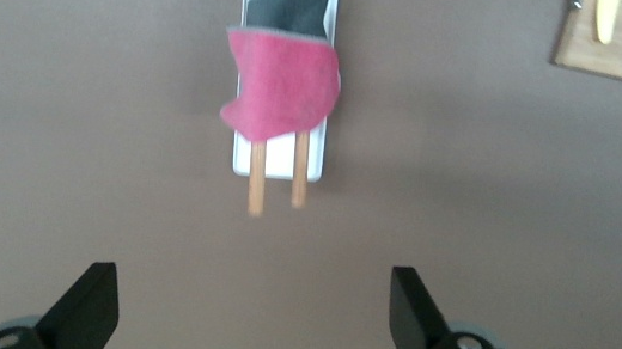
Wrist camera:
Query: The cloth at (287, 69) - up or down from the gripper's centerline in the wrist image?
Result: Up, in the camera frame.
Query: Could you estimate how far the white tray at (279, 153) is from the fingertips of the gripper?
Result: The white tray is 36 cm away.
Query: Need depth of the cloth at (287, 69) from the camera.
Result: Somewhere near 42 cm.
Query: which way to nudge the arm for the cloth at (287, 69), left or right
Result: I'd say right.
